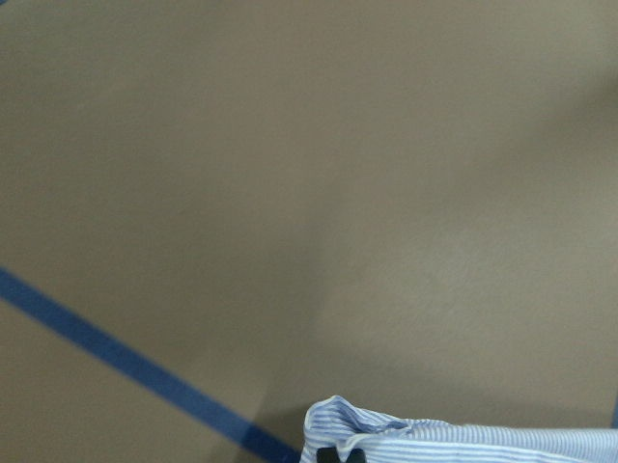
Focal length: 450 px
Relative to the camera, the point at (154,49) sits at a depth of 23.3 centimetres.
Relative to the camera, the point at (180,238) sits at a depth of 20.9 centimetres.
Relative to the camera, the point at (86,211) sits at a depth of 20.1 centimetres.
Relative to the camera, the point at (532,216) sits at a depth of 27.4 centimetres.
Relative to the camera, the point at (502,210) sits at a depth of 26.9 centimetres.
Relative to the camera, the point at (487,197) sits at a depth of 26.8 centimetres.
